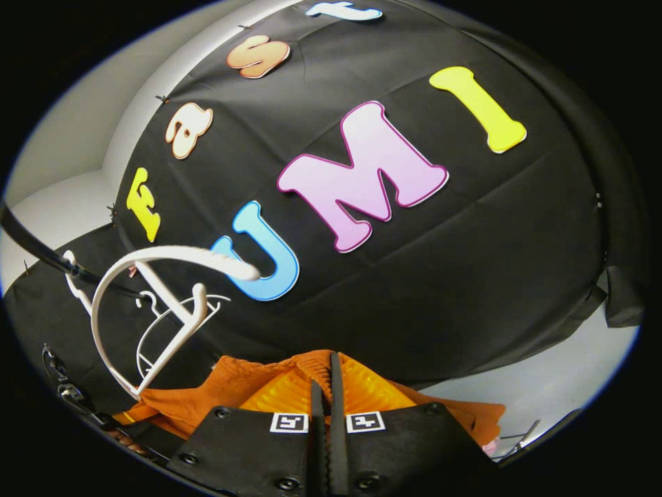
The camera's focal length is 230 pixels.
For this image, determine the depth of the surface at (342, 338).
Answer:
about 0.692 m
please estimate depth for the surface at (229, 292)
Answer:
about 0.744 m
What's the distance from my viewpoint to the surface at (389, 411)?
Answer:
about 0.062 m
